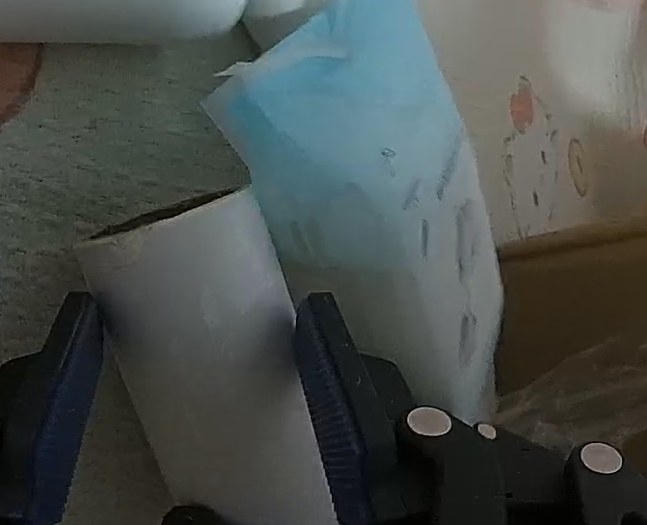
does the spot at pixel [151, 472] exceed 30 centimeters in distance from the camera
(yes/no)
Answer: no
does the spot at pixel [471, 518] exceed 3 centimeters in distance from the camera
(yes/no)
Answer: yes
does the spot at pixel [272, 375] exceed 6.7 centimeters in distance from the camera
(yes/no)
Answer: yes
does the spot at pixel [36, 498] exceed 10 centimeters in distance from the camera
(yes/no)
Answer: no
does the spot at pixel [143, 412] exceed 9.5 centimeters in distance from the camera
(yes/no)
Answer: yes
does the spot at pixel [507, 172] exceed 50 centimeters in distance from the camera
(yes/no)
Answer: no
